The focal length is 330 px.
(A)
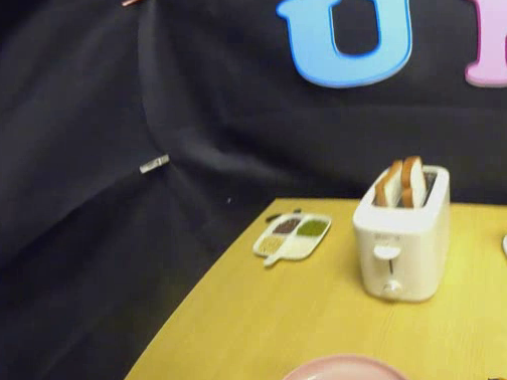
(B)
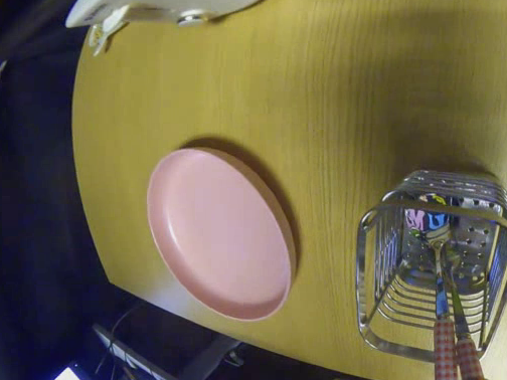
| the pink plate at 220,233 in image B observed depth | 36cm |
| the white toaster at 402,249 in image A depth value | 42cm |
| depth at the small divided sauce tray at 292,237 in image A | 75cm |
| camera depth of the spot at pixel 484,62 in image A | 52cm |
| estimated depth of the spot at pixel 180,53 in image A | 92cm |
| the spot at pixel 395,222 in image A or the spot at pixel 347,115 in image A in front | the spot at pixel 395,222 in image A |
